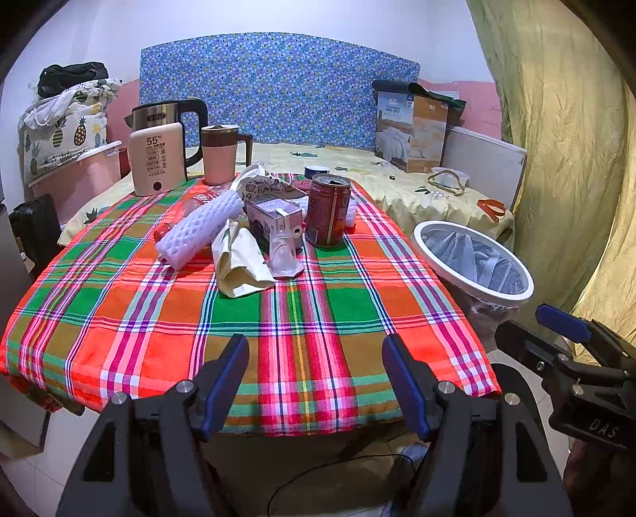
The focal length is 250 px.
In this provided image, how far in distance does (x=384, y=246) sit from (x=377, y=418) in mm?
239

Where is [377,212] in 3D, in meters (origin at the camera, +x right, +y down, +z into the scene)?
(0.116, -0.113, 0.430)

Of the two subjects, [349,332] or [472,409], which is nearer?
[472,409]

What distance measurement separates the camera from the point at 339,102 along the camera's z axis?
4.381 ft

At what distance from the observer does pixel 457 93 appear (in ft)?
3.621

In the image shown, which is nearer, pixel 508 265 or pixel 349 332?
pixel 349 332

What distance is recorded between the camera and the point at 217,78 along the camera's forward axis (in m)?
1.067

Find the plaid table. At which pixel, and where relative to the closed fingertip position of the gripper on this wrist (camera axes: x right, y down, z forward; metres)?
(159,318), offset (-0.138, 0.005, 0.054)

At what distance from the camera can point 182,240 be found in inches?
8.75

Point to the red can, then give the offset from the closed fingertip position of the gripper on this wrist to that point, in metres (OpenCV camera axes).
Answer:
(328,210), offset (0.016, -0.109, 0.153)

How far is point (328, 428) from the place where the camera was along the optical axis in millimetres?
140

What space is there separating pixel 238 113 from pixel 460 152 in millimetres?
1410

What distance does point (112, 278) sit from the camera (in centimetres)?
21.5

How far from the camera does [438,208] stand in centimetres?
80.2

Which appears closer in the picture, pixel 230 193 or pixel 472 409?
pixel 472 409

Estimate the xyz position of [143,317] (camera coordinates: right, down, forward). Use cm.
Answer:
(-15.6, 4.0, 18.2)

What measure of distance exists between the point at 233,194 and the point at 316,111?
1471 millimetres

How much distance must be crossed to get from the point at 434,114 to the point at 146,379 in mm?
1627

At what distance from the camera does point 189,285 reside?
0.740 ft
